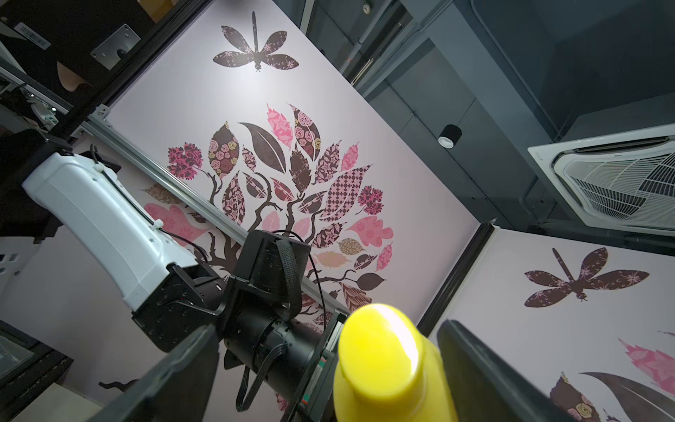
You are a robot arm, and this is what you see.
Question: Where does the small yellow-capped plastic bottle sit laterally compared with the fingertips (centimeters)? No need to be exact.
Answer: It comes to 2cm to the right.

